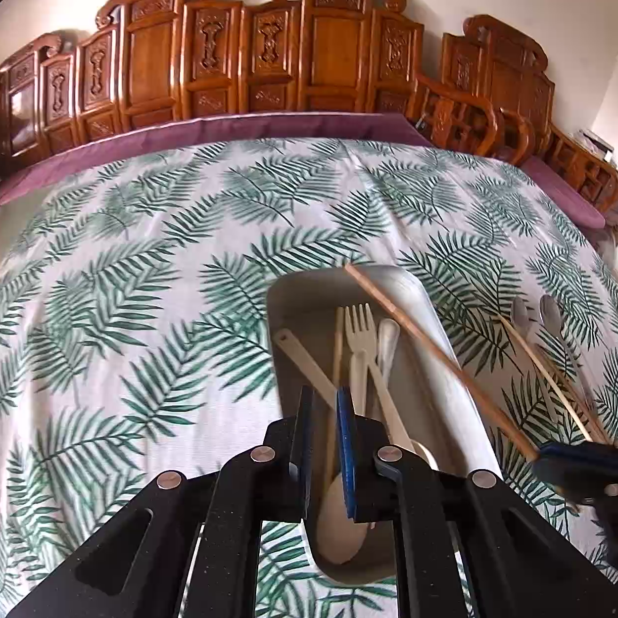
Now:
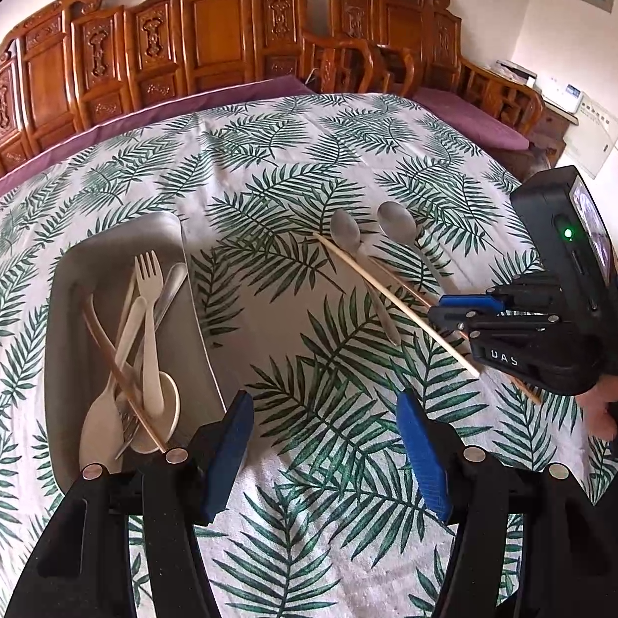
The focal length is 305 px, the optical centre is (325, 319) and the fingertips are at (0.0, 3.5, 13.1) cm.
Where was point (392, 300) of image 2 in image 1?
[551, 386]
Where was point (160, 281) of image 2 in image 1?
[373, 337]
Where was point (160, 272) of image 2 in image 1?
[374, 328]
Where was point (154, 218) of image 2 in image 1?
[392, 273]
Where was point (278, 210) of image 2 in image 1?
[463, 282]
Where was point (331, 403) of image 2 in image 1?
[518, 467]
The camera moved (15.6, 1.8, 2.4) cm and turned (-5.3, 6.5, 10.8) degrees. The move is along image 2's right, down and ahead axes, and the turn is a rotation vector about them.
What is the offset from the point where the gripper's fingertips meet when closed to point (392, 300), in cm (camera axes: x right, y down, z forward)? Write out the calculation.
Same point in image 1: (551, 386)
Lens distortion: too large to triangulate
Estimated depth ≈ 25.2 cm
Right of the camera = (x - centre x) × depth / focal length = (392 - 325) × 25.2 / 305 = 5.5 cm
Down from the camera = (y - centre y) × depth / focal length = (300 - 319) × 25.2 / 305 = -1.6 cm
From the fingertips = (right, down, depth) - fingertips = (5.5, -1.6, 25.2) - (0.0, 3.5, 13.1) = (5.5, -5.1, 12.1) cm
Is that point where the fingertips would close? no
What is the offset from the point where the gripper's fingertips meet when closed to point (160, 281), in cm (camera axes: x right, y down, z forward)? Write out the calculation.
Same point in image 1: (373, 337)
Lens distortion: too large to triangulate
Estimated depth ≈ 23.4 cm
Right of the camera ≈ -14.3 cm
Down from the camera ≈ -3.3 cm
From the fingertips = (right, down, depth) - fingertips = (-14.3, -3.3, 23.4) - (0.0, 3.5, 13.1) = (-14.3, -6.8, 10.3) cm
Is that point where the fingertips would close? no
